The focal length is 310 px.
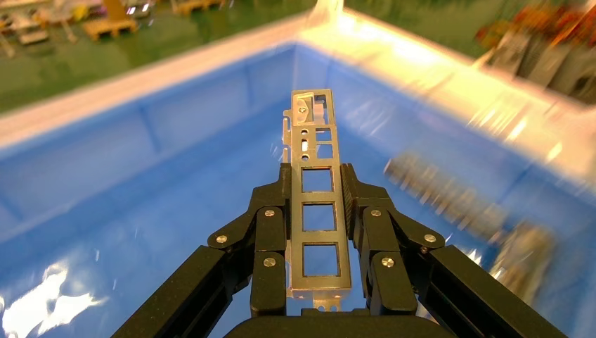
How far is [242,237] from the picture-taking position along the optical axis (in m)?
0.109

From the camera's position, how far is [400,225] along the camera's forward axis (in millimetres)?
115

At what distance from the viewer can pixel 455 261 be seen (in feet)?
0.320

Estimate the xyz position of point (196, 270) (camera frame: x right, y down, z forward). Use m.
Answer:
(-0.031, 0.030, 0.094)

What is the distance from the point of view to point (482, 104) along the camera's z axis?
0.422m

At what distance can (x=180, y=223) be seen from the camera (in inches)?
10.41

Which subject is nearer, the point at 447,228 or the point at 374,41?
the point at 447,228

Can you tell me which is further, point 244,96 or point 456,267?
point 244,96

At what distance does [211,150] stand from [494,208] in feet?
0.929

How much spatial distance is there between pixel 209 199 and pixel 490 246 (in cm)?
25.2

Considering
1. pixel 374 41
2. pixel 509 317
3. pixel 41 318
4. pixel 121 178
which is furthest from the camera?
pixel 374 41

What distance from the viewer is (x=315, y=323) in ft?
0.239

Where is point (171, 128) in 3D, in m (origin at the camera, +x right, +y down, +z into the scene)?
(-0.126, -0.044, 0.301)

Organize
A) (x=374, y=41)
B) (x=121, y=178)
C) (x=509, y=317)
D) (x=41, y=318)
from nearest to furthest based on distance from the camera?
(x=509, y=317) < (x=41, y=318) < (x=121, y=178) < (x=374, y=41)

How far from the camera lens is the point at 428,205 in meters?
0.291

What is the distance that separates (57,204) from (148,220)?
0.078 m

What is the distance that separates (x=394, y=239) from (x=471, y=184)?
0.229 meters

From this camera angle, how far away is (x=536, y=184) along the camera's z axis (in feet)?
0.824

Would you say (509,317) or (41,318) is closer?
(509,317)

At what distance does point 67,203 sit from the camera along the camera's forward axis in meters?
0.265

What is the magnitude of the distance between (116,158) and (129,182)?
26mm

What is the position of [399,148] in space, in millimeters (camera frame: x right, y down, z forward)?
(109, -26, 332)

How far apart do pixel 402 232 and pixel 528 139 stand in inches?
14.34
